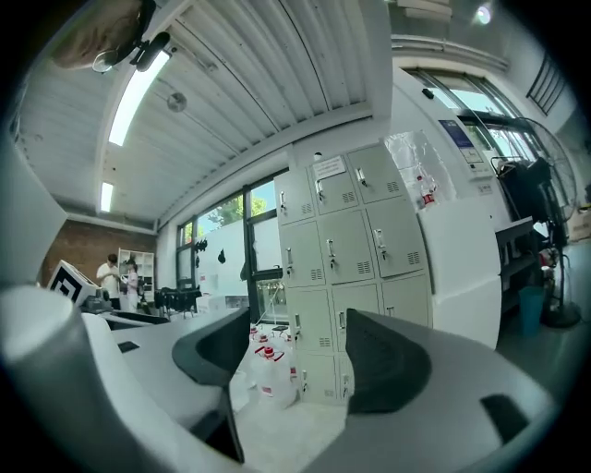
Answer this for the image: the point at (217, 263) closer to the camera than the point at (319, 297)?
A) No
B) Yes
A)
The point at (173, 268) is it farther from camera than the point at (232, 151)?
A) No
B) Yes
B)
What's the camera's distance to the point at (192, 308)?
A) 1.6 meters
B) 0.4 meters
C) 0.8 meters
A)
I want to know how far the point at (399, 210) is from the camera.
A) 0.7 meters
B) 0.3 meters
A)
Less than 0.7 meters between the lens and the point at (291, 160)?
A) No
B) Yes
A)
Report the point-to-point distance between the point at (232, 151) and the point at (192, 308).
A) 2.4 meters
B) 1.3 meters
A)
What distance separates the point at (217, 263) from the point at (319, 297)?
A) 17.9 meters
B) 2.2 meters
C) 4.4 meters
D) 8.9 meters
B)
